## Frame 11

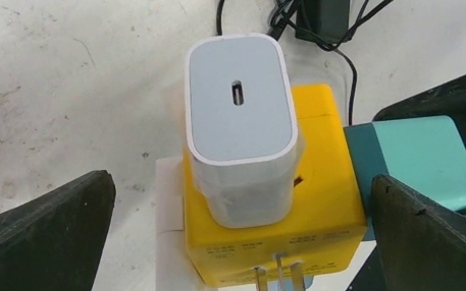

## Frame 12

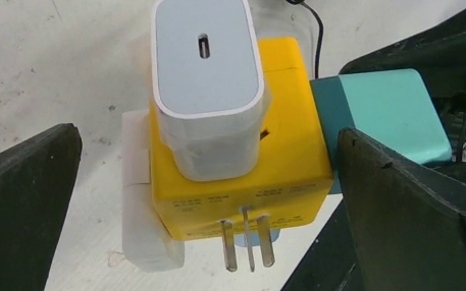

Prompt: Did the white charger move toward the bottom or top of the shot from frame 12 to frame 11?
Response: bottom

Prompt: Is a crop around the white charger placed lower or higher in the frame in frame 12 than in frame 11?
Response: higher

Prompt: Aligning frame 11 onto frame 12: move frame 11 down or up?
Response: up

